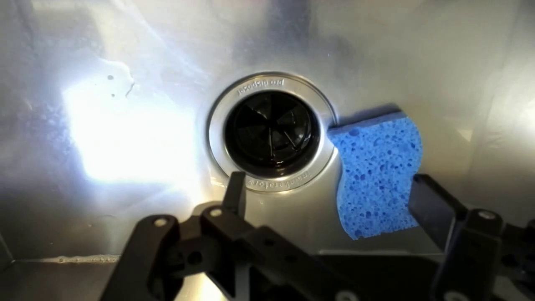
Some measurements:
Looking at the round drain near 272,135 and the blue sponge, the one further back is the round drain.
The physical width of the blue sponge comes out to 70 mm.
